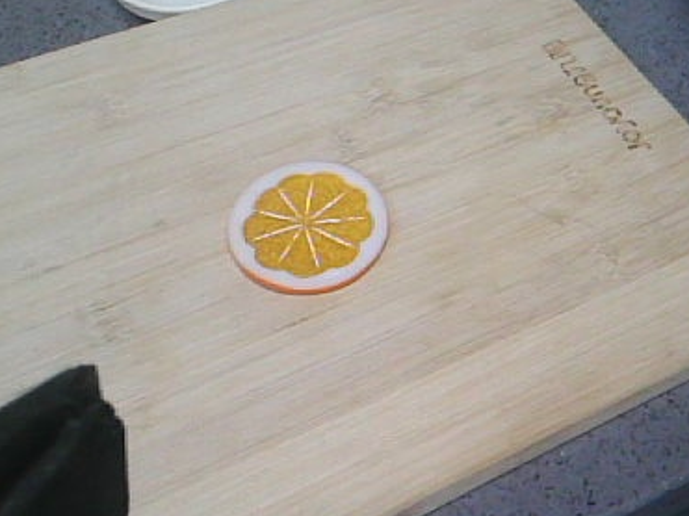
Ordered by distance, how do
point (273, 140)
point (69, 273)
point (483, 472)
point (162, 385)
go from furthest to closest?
point (273, 140) > point (69, 273) > point (162, 385) > point (483, 472)

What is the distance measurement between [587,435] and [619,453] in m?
0.011

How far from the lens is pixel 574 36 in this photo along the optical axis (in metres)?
0.384

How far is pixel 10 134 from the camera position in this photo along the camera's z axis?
1.203 feet

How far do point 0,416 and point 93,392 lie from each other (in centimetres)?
1.1

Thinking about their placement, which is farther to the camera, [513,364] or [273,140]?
[273,140]

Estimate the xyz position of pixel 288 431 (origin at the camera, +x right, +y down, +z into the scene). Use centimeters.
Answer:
(-1.7, 5.4, 28.9)

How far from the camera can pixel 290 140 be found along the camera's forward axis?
0.360 meters

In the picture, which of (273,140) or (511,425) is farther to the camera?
(273,140)

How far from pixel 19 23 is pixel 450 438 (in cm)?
27.9

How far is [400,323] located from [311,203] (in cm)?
6.0

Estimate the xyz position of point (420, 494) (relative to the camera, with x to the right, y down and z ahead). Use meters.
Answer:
(0.023, 0.071, 0.276)

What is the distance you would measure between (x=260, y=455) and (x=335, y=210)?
0.095m

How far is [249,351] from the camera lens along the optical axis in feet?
1.004

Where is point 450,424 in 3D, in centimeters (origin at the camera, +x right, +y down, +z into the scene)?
(3.4, 5.3, 28.8)

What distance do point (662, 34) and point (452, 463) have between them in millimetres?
229

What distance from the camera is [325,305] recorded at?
0.315m

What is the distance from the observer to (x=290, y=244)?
1.070 ft

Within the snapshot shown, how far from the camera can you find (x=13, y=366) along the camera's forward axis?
1.008ft

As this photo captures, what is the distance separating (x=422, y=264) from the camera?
323 millimetres

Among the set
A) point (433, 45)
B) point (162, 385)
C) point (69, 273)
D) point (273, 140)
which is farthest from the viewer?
point (433, 45)

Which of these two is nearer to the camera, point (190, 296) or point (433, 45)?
point (190, 296)

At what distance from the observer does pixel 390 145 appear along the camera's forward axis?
35.7 cm
